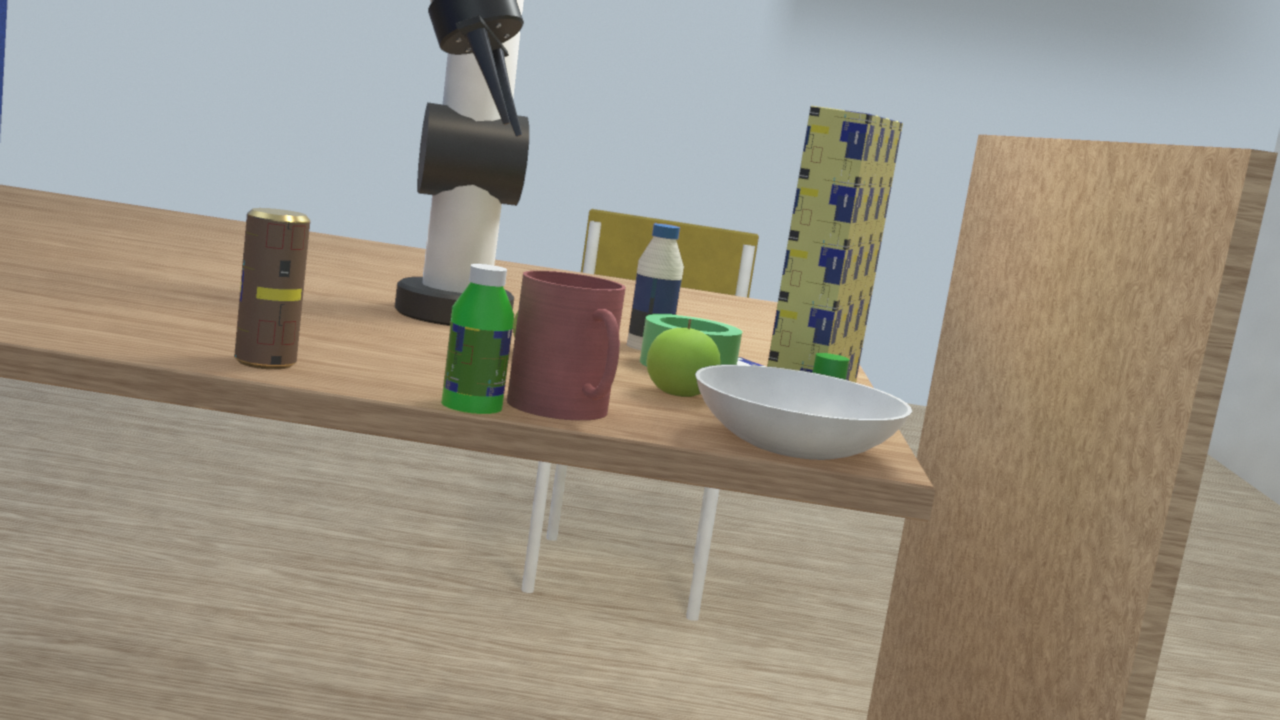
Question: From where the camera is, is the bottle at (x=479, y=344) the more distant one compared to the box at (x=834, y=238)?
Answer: No.

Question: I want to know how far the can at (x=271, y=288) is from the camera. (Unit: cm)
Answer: Approximately 111 cm.

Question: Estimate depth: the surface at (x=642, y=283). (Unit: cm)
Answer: Approximately 147 cm.

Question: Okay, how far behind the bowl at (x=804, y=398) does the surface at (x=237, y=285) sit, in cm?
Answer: Approximately 30 cm.

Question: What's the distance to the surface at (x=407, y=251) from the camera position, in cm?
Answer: Approximately 201 cm.

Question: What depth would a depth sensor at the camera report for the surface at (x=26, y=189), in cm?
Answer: Approximately 208 cm.

